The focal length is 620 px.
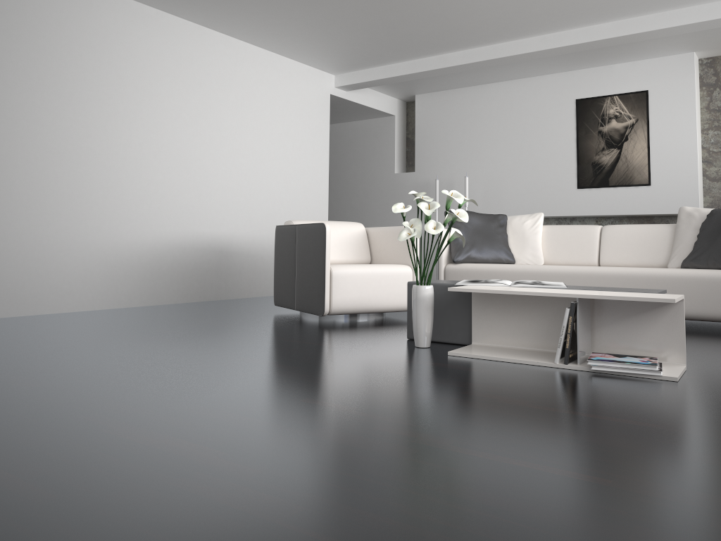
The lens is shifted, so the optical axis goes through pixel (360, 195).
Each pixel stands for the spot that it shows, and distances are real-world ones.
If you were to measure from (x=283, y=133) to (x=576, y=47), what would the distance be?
2.99 metres

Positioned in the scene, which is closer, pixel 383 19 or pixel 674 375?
pixel 674 375

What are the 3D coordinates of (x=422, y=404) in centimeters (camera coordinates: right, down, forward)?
(20, 67, 199)

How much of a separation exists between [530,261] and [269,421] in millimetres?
3634

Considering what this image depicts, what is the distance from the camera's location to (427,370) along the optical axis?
2539 mm

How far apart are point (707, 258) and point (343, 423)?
338 centimetres

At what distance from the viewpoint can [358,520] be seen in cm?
114

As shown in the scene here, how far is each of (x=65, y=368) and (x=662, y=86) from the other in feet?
20.0

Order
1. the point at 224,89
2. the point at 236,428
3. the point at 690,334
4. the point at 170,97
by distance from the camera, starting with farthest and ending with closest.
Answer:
the point at 224,89 → the point at 170,97 → the point at 690,334 → the point at 236,428

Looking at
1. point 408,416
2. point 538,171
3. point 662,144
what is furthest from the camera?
point 538,171

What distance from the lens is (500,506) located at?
1.21 meters

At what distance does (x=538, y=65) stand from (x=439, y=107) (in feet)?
4.93

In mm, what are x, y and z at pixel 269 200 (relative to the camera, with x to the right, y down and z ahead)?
(-925, 44, 6291)

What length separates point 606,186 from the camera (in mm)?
6647

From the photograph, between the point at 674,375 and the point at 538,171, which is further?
the point at 538,171

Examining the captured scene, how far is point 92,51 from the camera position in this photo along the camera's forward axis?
478 cm

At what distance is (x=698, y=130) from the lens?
20.6 ft

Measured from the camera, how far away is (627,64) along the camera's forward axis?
662 centimetres

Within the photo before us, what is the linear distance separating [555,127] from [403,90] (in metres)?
1.97

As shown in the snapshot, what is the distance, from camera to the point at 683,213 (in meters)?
4.63

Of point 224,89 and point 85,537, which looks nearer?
point 85,537

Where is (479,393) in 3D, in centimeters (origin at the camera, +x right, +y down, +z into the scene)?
(41, 69, 216)

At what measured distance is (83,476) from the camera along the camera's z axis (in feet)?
4.41
